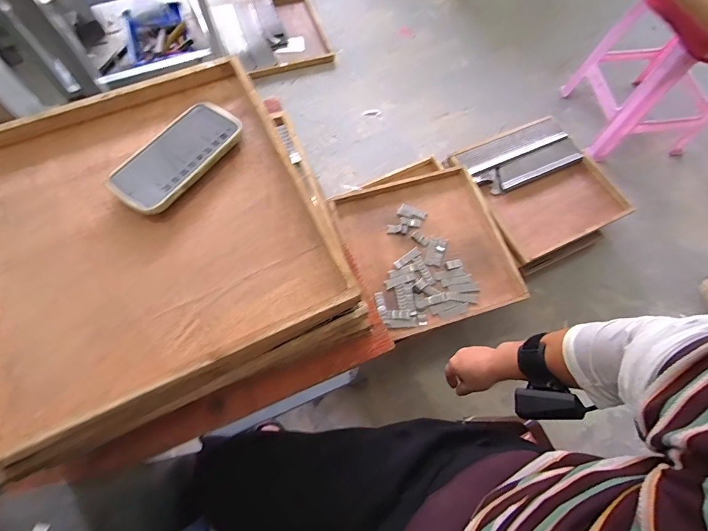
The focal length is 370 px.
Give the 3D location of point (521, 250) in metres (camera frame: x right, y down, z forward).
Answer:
(0.471, -0.042, 1.033)

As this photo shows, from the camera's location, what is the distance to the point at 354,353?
1.686 feet

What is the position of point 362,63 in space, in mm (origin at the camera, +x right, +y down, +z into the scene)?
(37, -829, 1514)

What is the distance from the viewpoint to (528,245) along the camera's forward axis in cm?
105.4

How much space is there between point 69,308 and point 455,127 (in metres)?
1.25

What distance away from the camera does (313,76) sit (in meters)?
1.42

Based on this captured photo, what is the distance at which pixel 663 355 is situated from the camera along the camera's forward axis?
0.921 ft

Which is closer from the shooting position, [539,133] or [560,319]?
[560,319]

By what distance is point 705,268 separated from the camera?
1204mm

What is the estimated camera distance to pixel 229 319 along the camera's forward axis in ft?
1.32

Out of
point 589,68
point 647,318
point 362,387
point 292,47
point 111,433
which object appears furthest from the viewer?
point 292,47

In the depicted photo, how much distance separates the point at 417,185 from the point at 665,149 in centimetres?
106.6

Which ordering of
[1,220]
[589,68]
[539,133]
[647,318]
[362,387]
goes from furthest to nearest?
[589,68] > [539,133] > [362,387] > [1,220] > [647,318]

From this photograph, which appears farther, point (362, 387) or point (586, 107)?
point (586, 107)

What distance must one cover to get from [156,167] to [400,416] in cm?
81.6

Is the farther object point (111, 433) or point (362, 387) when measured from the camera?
point (362, 387)

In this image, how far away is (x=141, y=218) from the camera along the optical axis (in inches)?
17.59

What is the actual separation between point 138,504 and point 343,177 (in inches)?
40.04

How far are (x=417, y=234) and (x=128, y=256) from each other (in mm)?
691

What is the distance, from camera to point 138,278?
422mm

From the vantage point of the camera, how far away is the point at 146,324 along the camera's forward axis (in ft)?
1.31

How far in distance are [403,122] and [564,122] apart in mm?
629

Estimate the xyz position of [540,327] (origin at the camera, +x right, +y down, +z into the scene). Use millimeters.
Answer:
(524, 174, 1036)
